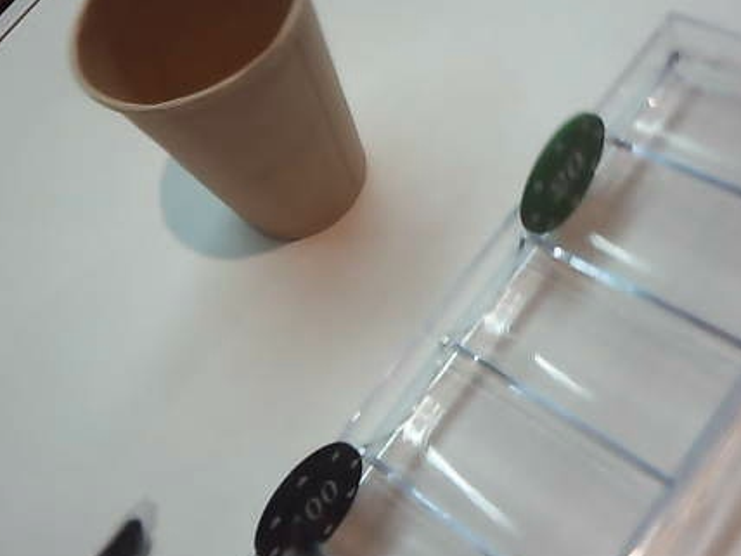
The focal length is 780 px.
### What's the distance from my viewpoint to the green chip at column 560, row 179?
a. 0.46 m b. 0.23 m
b. 0.23 m

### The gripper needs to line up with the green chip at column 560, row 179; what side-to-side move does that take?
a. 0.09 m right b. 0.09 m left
a. 0.09 m right

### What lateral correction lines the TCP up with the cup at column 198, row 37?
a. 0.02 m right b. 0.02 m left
b. 0.02 m left

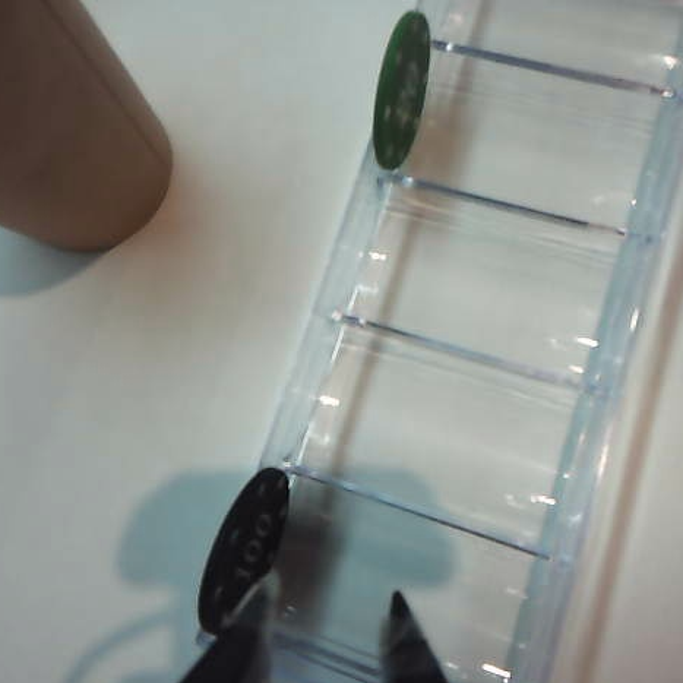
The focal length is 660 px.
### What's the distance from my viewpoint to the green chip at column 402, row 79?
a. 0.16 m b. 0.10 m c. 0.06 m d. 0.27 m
a. 0.16 m

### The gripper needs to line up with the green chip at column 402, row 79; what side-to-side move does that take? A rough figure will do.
0.01 m right

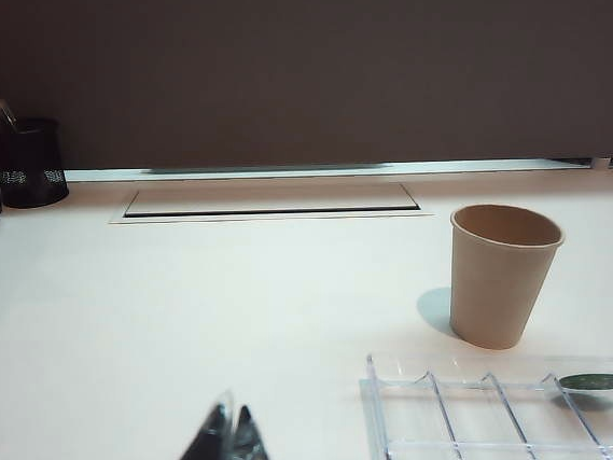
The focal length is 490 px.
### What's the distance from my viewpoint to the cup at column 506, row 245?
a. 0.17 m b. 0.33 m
b. 0.33 m

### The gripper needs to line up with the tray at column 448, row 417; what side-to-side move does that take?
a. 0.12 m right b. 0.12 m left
a. 0.12 m right

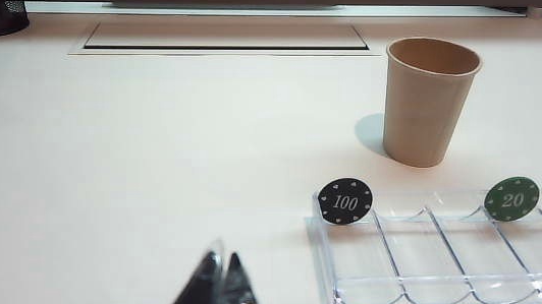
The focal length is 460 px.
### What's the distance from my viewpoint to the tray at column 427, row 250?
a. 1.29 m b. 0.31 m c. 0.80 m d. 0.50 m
b. 0.31 m

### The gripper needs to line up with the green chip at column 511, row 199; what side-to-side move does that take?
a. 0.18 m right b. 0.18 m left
a. 0.18 m right

